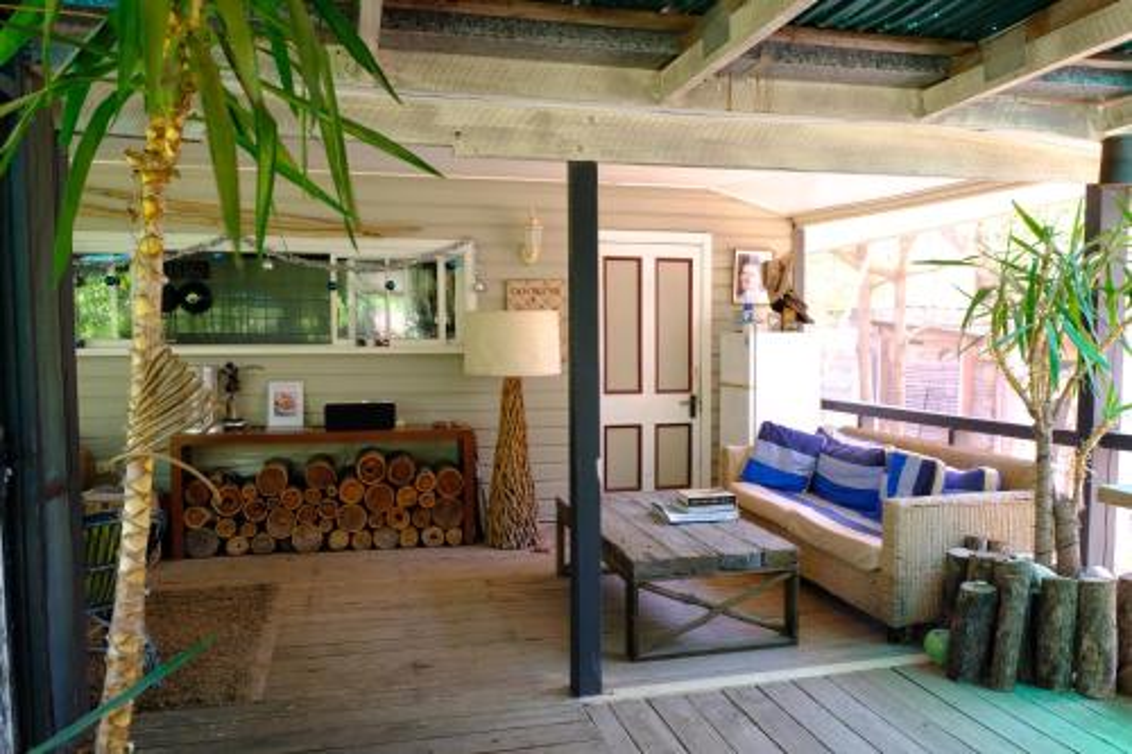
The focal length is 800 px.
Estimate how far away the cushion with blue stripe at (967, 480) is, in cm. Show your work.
Edge pixels: (942, 480), (1000, 480)
Actual size: about 28.0 cm
Size in pixels = 1000 - 942 = 58 px
Depth = focal length * actual size / size in pixels = 800 * 28.0 / 58 = 386.2 cm
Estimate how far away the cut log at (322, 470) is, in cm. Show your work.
Edge pixels: (320, 454), (320, 489)
Actual size: about 23.6 cm
Size in pixels = 489 - 454 = 35 px
Depth = focal length * actual size / size in pixels = 800 * 23.6 / 35 = 539.4 cm
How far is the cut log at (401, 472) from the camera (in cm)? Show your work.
Edge pixels: (400, 452), (400, 487)
Actual size: about 23.6 cm
Size in pixels = 487 - 452 = 35 px
Depth = focal length * actual size / size in pixels = 800 * 23.6 / 35 = 539.4 cm
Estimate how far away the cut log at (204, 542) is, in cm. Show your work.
Edge pixels: (185, 543), (220, 542)
Actual size: about 22.4 cm
Size in pixels = sqrt((220 - 185)^2 + (543 - 542)^2) = 35 px
Depth = focal length * actual size / size in pixels = 800 * 22.4 / 35 = 512.0 cm
